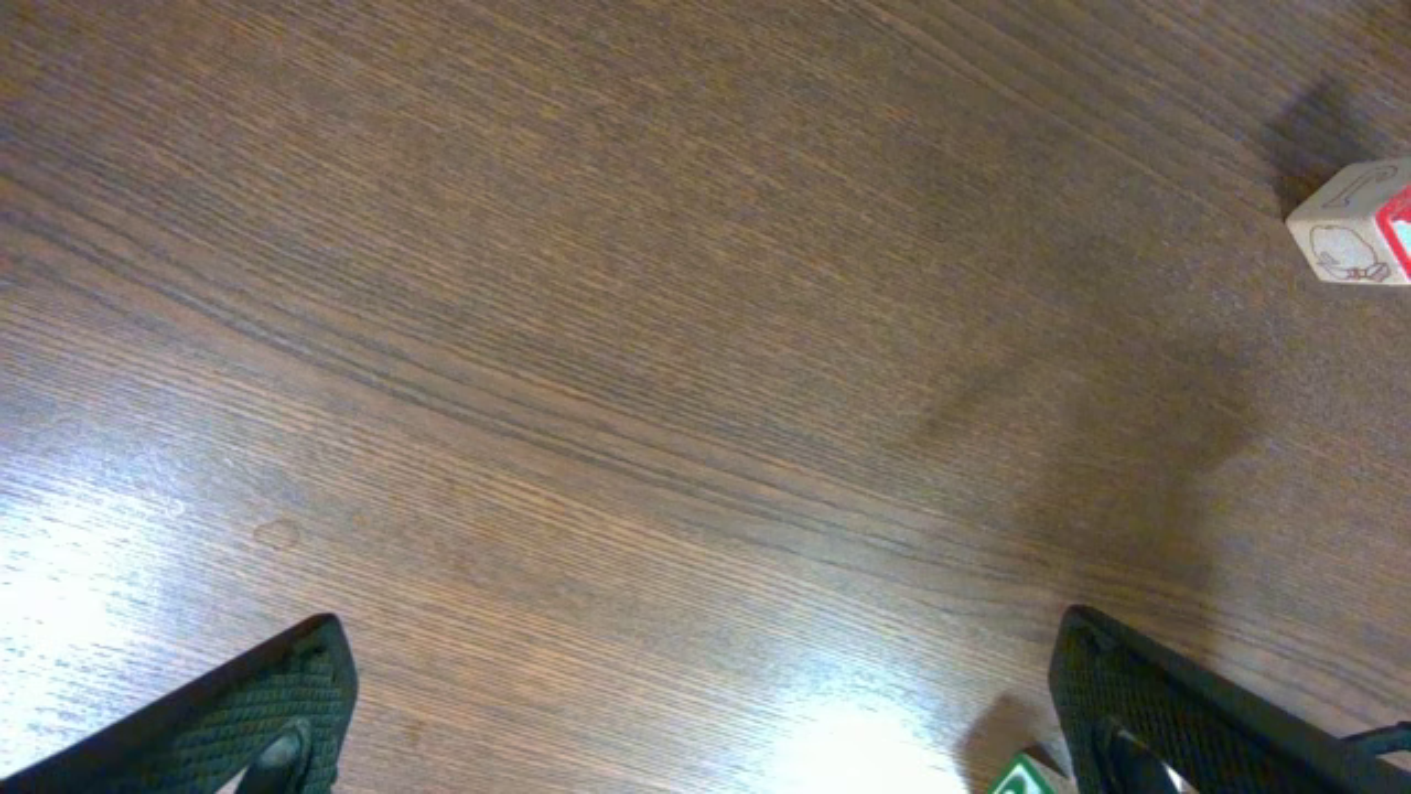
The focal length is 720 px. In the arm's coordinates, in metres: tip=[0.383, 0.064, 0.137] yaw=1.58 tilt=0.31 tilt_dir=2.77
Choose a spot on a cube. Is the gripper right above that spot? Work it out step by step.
Cube: at (1350, 223)
Where the gripper would land: (653, 424)
Offset right in the image ≈ 0.226 m
Offset up in the image ≈ 0.068 m
Image right, in the arm's axes = (cos(yaw), sin(yaw)) = (cos(1.58), sin(1.58)) = (-0.009, 1.000)
Image up, in the arm's axes = (-sin(yaw), cos(yaw)) = (-1.000, -0.009)
Move = offset right × image right + offset up × image up = 0.226 × (-0.009, 1.000) + 0.068 × (-1.000, -0.009) = (-0.070, 0.225) m
Goal = tip + move = (0.383, 0.064) + (-0.070, 0.225) = (0.313, 0.289) m
Distance to move = √((-0.070)² + 0.225²) = 0.236 m
Lined up (within 0.02 m)? 0.236 ≥ 0.02, so no
